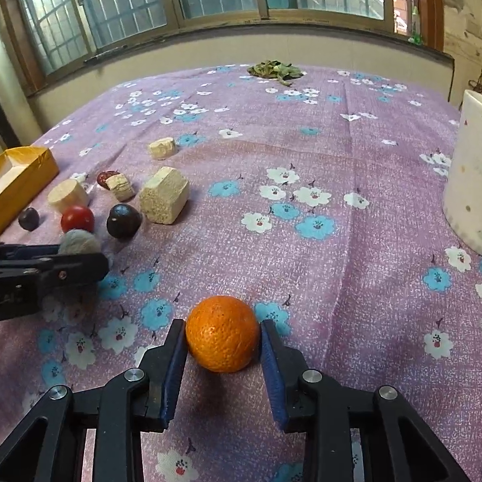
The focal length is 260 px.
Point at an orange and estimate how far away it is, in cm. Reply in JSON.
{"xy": [223, 333], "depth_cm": 10.1}
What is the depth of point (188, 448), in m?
0.096
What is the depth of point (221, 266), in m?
0.156
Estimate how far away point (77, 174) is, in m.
0.248
